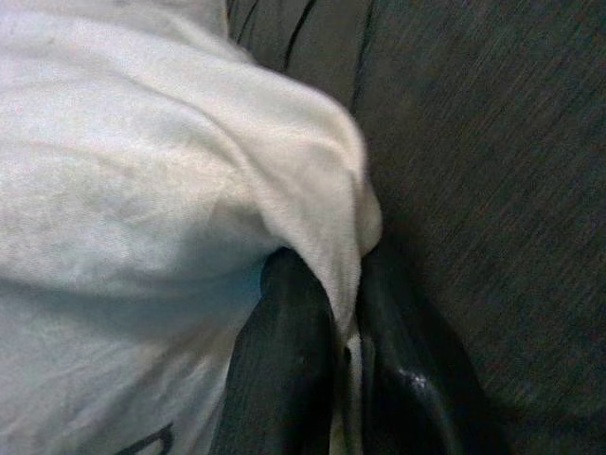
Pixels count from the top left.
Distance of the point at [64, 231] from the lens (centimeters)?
7.7 centimeters
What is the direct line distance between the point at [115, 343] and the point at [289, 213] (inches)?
2.0 inches
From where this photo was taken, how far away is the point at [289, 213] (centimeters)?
7.2 centimeters
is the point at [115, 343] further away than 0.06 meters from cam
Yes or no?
Yes
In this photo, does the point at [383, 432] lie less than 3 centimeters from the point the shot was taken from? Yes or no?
No
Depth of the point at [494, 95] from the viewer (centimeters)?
9.5 centimeters
